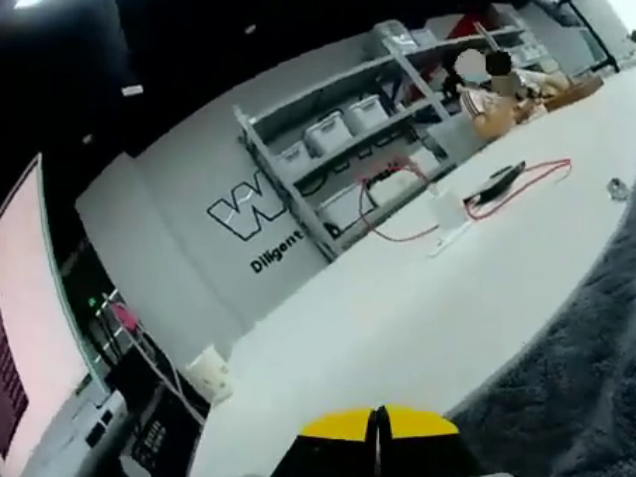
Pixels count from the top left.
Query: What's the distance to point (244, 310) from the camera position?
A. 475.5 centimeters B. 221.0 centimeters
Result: B
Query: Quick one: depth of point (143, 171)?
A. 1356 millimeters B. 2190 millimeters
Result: B
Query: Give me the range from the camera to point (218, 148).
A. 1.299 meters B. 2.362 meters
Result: B
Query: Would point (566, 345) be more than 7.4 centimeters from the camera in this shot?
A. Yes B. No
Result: A
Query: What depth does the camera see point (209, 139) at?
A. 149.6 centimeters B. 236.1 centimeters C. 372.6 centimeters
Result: B
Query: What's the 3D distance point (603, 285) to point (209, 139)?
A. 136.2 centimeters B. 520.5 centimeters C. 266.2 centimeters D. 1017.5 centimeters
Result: C
